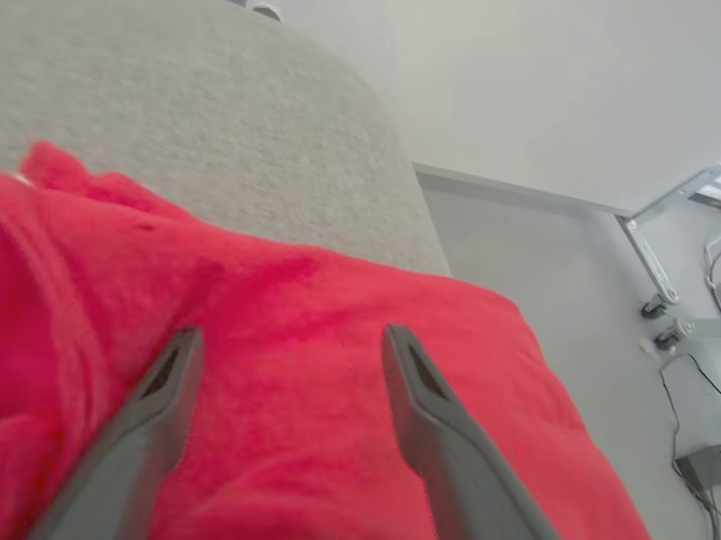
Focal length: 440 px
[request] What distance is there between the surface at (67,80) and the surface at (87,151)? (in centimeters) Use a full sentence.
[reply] As the crow flies, the surface at (67,80) to the surface at (87,151) is 4.8 centimeters.
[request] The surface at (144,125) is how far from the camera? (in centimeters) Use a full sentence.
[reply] The estimated depth of the surface at (144,125) from the camera is 19.0 centimeters.
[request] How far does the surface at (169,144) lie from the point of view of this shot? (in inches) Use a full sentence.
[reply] The z-distance from the camera to the surface at (169,144) is 7.5 inches.
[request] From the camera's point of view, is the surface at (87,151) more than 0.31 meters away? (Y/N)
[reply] N
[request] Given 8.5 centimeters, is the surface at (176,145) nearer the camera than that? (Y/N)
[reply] N
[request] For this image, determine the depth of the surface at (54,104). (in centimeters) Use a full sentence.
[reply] The surface at (54,104) sits 16.9 centimeters from the camera.
